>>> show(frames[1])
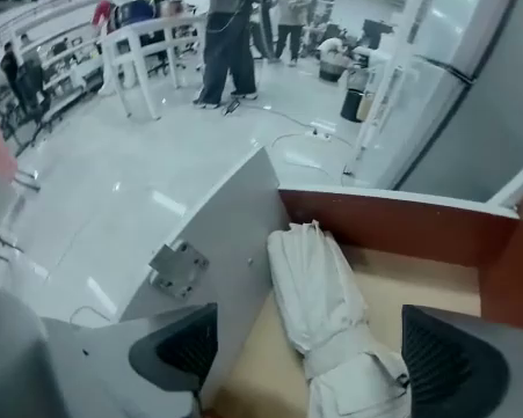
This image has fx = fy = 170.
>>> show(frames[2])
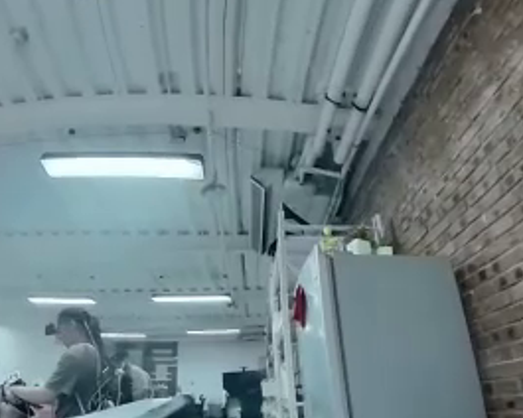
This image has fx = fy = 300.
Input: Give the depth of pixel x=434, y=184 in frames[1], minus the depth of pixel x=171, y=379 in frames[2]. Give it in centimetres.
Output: -435 cm
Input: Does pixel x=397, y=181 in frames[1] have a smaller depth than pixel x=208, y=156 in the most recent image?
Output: yes
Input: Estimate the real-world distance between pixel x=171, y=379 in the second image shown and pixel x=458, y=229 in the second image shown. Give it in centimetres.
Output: roughly 512 cm
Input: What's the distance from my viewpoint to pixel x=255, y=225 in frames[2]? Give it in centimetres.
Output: roughly 328 cm
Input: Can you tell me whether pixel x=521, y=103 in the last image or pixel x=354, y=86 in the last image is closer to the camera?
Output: pixel x=521, y=103 in the last image
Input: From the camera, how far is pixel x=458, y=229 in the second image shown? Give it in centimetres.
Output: roughly 106 cm
